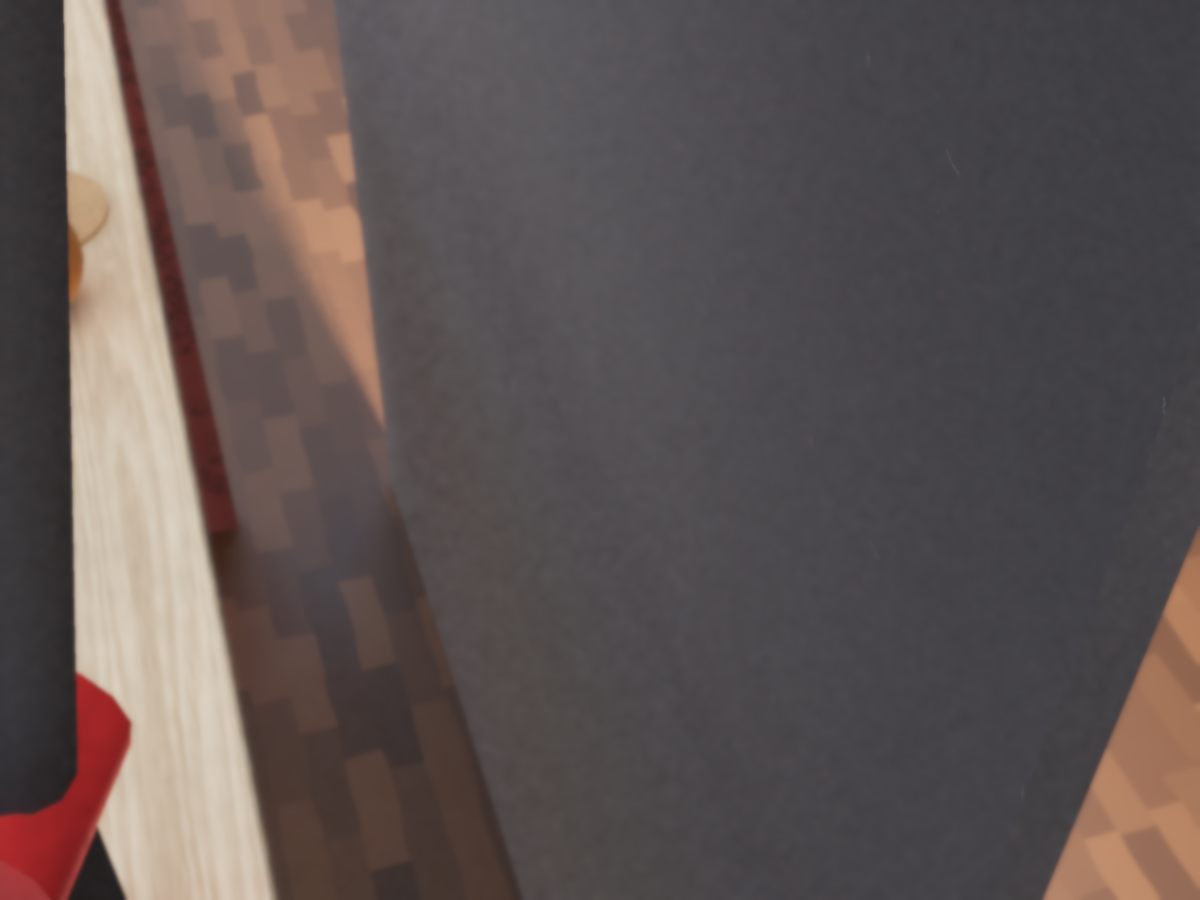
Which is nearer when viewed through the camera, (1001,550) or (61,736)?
(1001,550)

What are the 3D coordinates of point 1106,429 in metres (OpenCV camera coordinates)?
(0.102, -0.004, 0.312)

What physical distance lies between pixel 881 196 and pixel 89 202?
0.693 meters

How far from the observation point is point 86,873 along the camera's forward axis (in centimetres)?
47.0

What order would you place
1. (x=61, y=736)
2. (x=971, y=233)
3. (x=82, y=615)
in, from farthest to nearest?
(x=82, y=615)
(x=61, y=736)
(x=971, y=233)

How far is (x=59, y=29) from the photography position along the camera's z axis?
0.269 metres

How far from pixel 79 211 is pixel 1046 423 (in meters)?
0.757

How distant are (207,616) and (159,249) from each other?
2.704 ft

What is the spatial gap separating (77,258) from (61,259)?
0.588 metres

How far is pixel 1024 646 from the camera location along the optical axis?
365 millimetres

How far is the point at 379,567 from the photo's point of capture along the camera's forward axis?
1710 mm

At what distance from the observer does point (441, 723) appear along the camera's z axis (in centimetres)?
156.2

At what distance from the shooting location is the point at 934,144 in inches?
14.01

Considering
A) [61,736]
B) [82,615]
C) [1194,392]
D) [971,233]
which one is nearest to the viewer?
[1194,392]

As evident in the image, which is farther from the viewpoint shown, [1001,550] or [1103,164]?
[1001,550]

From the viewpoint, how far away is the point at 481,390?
104.5 centimetres

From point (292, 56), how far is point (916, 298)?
7.405 feet

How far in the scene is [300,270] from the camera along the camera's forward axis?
208.7cm

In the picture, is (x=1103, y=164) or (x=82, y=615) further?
(x=82, y=615)

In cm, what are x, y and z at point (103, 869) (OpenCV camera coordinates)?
(-15.5, 13.1, 48.1)

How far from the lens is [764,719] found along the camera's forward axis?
579mm

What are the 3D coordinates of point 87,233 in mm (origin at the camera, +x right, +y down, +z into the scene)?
(-310, -131, 934)

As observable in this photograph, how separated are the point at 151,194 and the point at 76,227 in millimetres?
510
